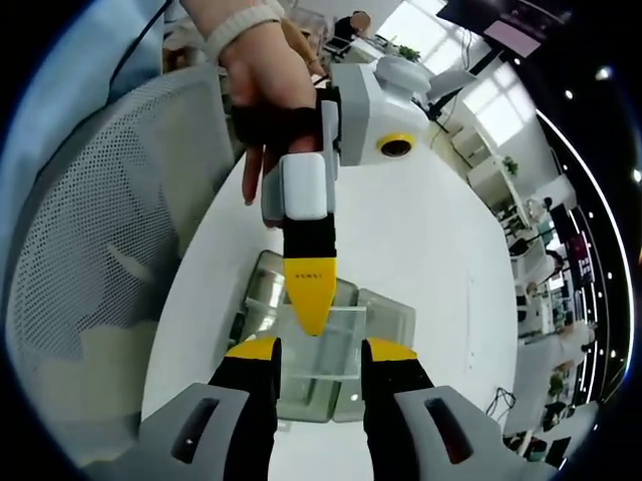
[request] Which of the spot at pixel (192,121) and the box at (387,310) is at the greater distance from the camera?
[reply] box at (387,310)
